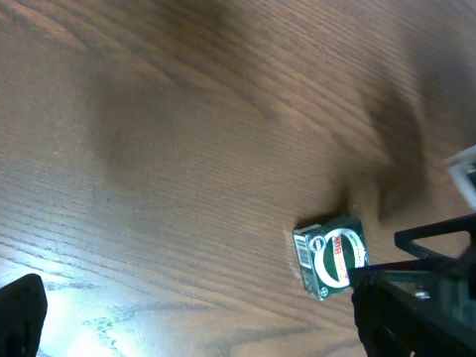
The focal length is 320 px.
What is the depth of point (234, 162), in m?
0.294
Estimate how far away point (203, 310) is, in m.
0.288
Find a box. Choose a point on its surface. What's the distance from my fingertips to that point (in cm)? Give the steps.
Where the fingertips would meet: at (193, 293), depth ≈ 9.5 cm
Box: at (331, 251), depth ≈ 29.7 cm
Ahead = object depth − fingertip depth = 29.7 − 9.5 = 20.2 cm
Right of the fingertips ≈ 12.6 cm
Down from the fingertips ≈ 3.3 cm
Straight-line distance = √(ahead² + right² + down²) = √(20.2² + 12.6² + 3.3²) = 24.0 cm
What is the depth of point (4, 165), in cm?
24.0
